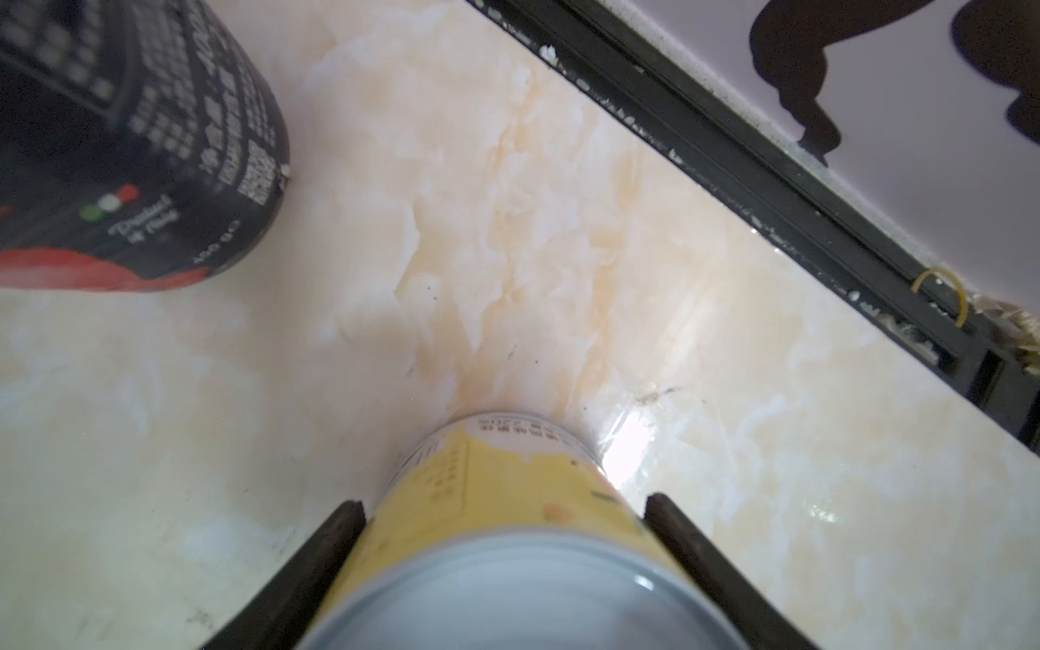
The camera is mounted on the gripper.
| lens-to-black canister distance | 2.4 inches. |
